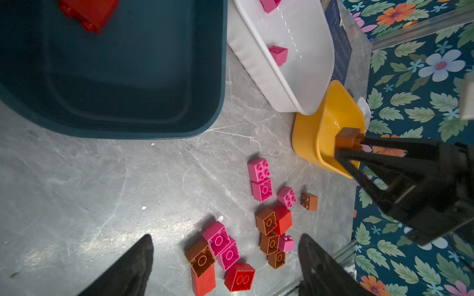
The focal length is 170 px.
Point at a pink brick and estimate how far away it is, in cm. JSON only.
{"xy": [262, 190], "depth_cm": 29.4}
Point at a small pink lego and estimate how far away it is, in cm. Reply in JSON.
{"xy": [285, 195], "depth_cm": 33.9}
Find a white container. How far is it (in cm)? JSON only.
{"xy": [293, 28], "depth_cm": 32.2}
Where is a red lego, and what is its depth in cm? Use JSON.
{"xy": [241, 273], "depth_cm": 28.0}
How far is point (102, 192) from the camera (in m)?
0.18
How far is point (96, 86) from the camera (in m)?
0.17
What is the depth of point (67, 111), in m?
0.15
